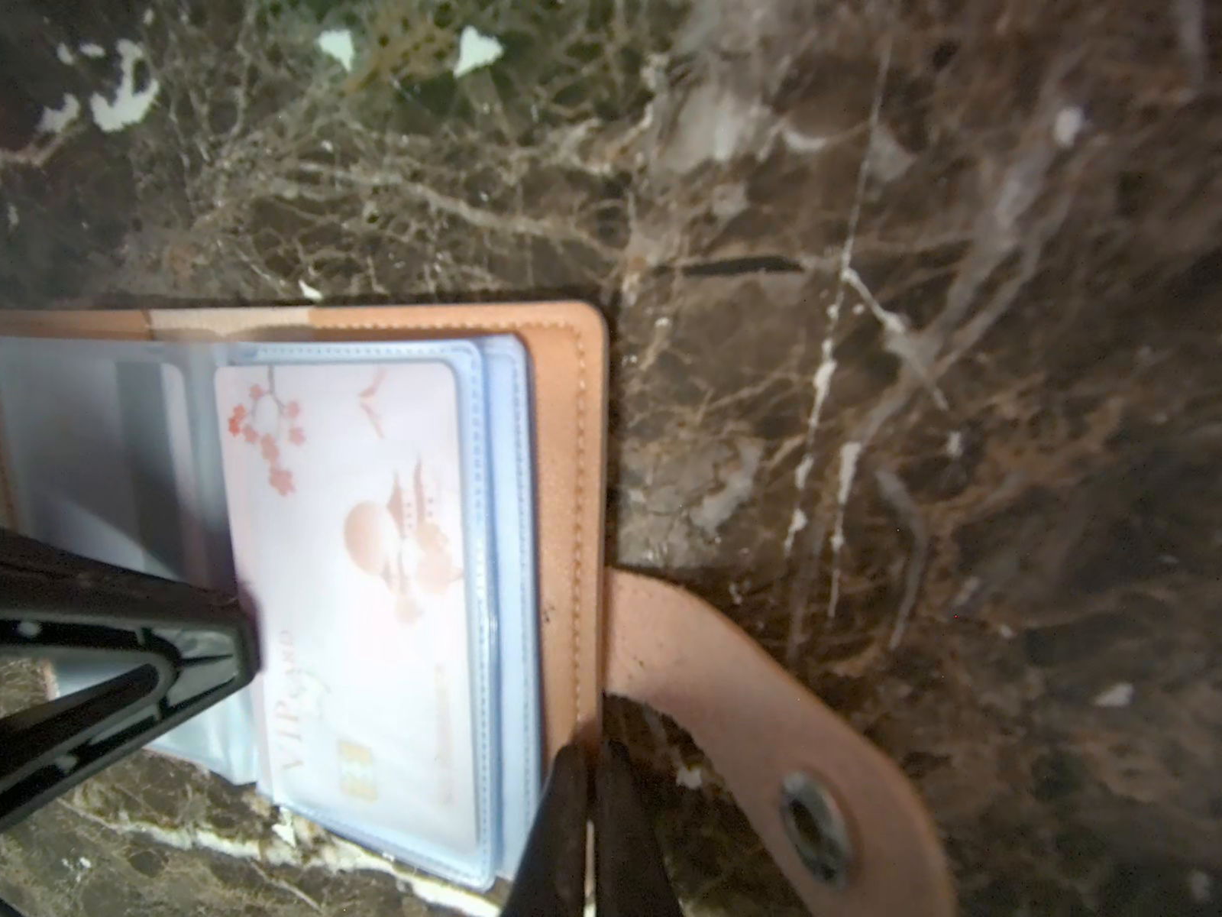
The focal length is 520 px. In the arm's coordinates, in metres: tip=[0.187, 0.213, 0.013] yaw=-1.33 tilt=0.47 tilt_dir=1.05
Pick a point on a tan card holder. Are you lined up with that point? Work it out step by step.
Tan card holder: at (567, 476)
Where the gripper would land: (588, 757)
Offset right in the picture ≈ -0.001 m
Offset up in the picture ≈ 0.052 m
Picture right, in the arm's axes = (cos(yaw), sin(yaw)) = (cos(-1.33), sin(-1.33)) = (0.238, -0.971)
Picture up, in the arm's axes = (-sin(yaw), cos(yaw)) = (0.971, 0.238)
Move = offset right * picture right + offset up * picture up = -0.001 * (0.238, -0.971) + 0.052 * (0.971, 0.238) = (0.050, 0.013) m
Target = tip + move = (0.187, 0.213) + (0.050, 0.013) = (0.237, 0.226) m
Length of the move = sqrt(0.050^2 + 0.013^2) = 0.052 m
Lined up (within 0.02 m)? 0.052 >= 0.02, so no
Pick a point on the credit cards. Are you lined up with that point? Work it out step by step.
Credit cards: at (350, 571)
Where the gripper would land: (588, 757)
Offset right in the picture ≈ -0.042 m
Offset up in the picture ≈ 0.033 m
Picture right, in the arm's axes = (cos(yaw), sin(yaw)) = (cos(-1.33), sin(-1.33)) = (0.238, -0.971)
Picture up, in the arm's axes = (-sin(yaw), cos(yaw)) = (0.971, 0.238)
Move = offset right * picture right + offset up * picture up = -0.042 * (0.238, -0.971) + 0.033 * (0.971, 0.238) = (0.022, 0.049) m
Target = tip + move = (0.187, 0.213) + (0.022, 0.049) = (0.209, 0.262) m
Length of the move = sqrt(0.022^2 + 0.049^2) = 0.054 m
Lined up (within 0.02 m)? 0.054 >= 0.02, so no
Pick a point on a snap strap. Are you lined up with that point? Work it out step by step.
Snap strap: at (748, 698)
Where the gripper would land: (588, 757)
Offset right in the picture ≈ 0.028 m
Offset up in the picture ≈ 0.019 m
Picture right, in the arm's axes = (cos(yaw), sin(yaw)) = (cos(-1.33), sin(-1.33)) = (0.238, -0.971)
Picture up, in the arm's axes = (-sin(yaw), cos(yaw)) = (0.971, 0.238)
Move = offset right * picture right + offset up * picture up = 0.028 * (0.238, -0.971) + 0.019 * (0.971, 0.238) = (0.025, -0.023) m
Target = tip + move = (0.187, 0.213) + (0.025, -0.023) = (0.212, 0.190) m
Length of the move = sqrt(0.025^2 + (-0.023)^2) = 0.034 m
Lined up (within 0.02 m)? 0.034 >= 0.02, so no
